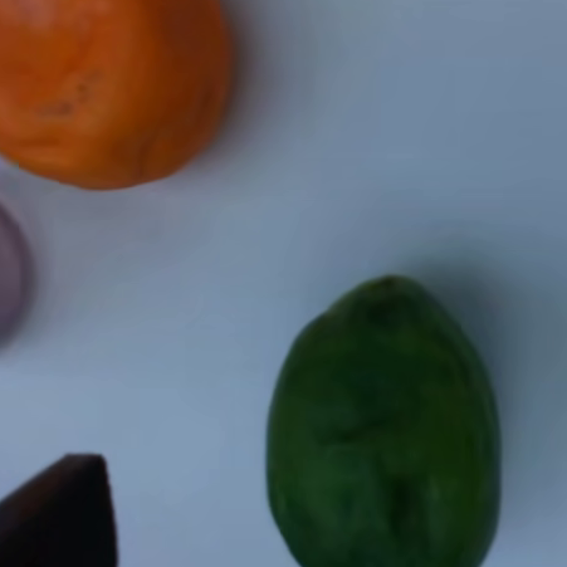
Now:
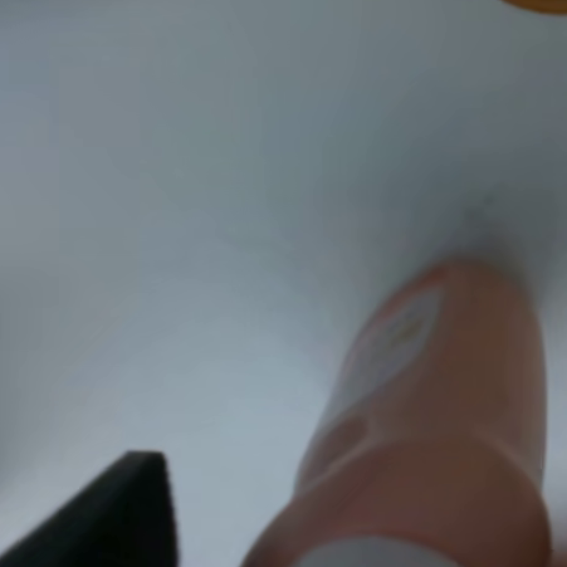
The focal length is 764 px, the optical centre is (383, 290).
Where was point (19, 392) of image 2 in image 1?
out of view
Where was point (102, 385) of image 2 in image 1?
out of view
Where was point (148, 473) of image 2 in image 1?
on the gripper
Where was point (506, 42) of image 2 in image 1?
out of view
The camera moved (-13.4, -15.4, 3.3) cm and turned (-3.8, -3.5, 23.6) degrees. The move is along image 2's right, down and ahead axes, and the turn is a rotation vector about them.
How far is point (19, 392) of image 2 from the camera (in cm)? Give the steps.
In image 1: out of view, so can't triangulate
Depth ≈ 20.5 cm
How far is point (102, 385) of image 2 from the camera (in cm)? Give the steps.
In image 1: out of view, so can't triangulate
Depth ≈ 20.2 cm
